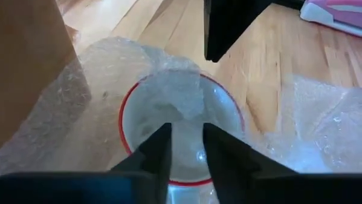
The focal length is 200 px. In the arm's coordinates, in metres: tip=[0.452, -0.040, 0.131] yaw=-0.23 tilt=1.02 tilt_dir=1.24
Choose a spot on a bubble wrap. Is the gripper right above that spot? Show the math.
Bubble wrap: pixel (66, 119)
Where the gripper would land: (161, 186)
Error right in the picture: about -0.115 m
Error up in the picture: about 0.067 m
Picture right, in the arm's axes = (cos(yaw), sin(yaw)) = (cos(-0.23), sin(-0.23)) = (0.974, -0.228)
Picture up, in the arm's axes = (-sin(yaw), cos(yaw)) = (0.228, 0.974)
Move = error right * picture right + error up * picture up = -0.115 * (0.974, -0.228) + 0.067 * (0.228, 0.974) = (-0.097, 0.091) m
Goal = tip + move = (0.452, -0.040) + (-0.097, 0.091) = (0.355, 0.051) m
Distance to move = sqrt((-0.097)^2 + 0.091^2) = 0.133 m
Lined up (within 0.02 m)? 0.133 >= 0.02, so no
